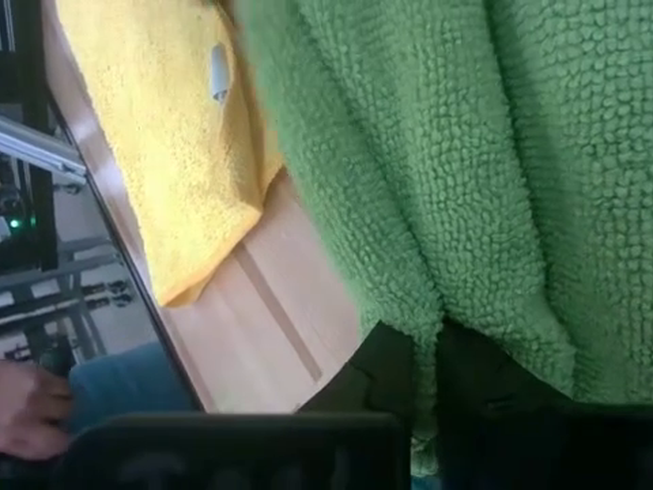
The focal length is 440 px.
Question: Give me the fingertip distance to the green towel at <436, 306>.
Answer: 0.5 inches away.

